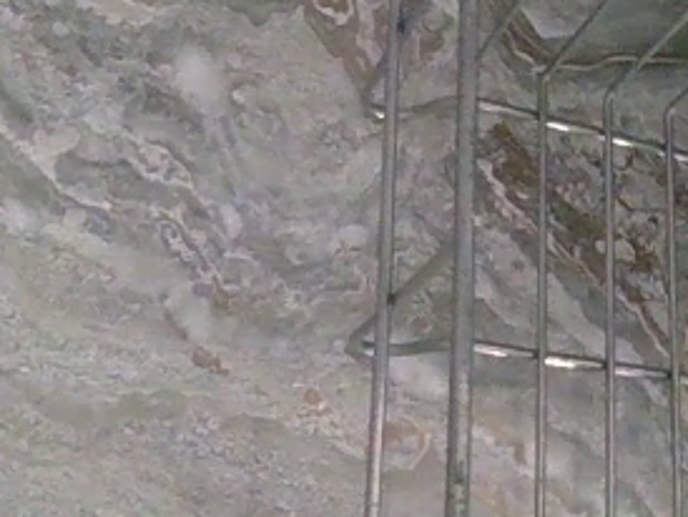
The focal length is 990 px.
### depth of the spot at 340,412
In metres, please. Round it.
Around 0.30 m.

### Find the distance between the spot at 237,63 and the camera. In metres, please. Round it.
It's roughly 0.32 m from the lens.

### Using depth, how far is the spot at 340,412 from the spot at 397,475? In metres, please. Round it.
Just about 0.03 m.

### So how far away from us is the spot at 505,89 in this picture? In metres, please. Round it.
0.36 m.

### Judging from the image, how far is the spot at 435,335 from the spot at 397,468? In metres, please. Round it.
Around 0.05 m, point to point.

